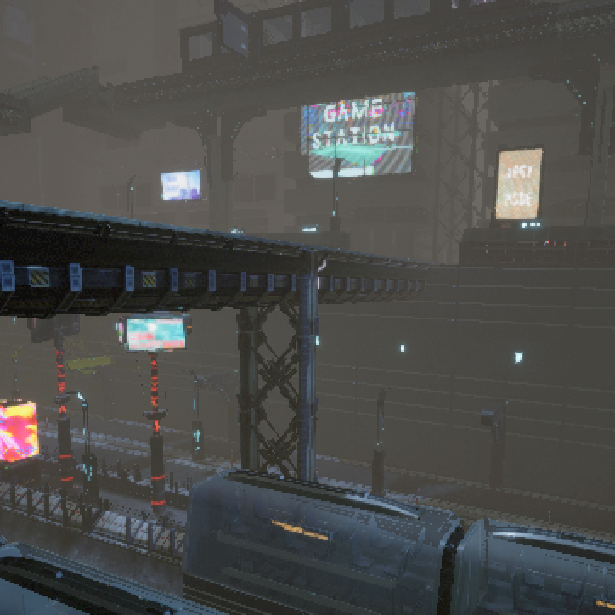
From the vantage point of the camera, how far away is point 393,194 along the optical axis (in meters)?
42.6

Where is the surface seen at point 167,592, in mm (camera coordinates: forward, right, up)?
(20136, -5249, -10850)

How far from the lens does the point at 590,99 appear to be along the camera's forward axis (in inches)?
1146

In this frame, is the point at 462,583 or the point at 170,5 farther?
the point at 170,5

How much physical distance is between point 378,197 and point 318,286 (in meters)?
25.0

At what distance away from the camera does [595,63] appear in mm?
28992

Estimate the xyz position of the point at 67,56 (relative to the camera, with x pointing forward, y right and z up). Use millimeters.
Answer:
(70588, -27511, 28682)

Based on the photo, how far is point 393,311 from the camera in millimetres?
31331

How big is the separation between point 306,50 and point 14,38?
48.0m

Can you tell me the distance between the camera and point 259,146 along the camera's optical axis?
56.3m

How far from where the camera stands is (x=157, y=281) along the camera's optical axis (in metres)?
13.4

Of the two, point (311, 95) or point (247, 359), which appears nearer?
point (247, 359)

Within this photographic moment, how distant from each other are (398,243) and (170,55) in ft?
110

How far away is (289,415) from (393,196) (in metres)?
18.8

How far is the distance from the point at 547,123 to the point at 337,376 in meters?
23.1

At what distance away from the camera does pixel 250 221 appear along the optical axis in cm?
5511

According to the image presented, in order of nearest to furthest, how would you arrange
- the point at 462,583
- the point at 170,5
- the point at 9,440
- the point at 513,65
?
the point at 462,583, the point at 513,65, the point at 9,440, the point at 170,5

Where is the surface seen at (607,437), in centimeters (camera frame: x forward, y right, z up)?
(2542, 1514, -655)

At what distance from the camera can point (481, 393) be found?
28.8 m

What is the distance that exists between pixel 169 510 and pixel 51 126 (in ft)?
189

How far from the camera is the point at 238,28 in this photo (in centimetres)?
3537

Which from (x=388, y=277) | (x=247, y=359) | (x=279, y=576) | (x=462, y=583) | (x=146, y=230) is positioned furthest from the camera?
(x=388, y=277)
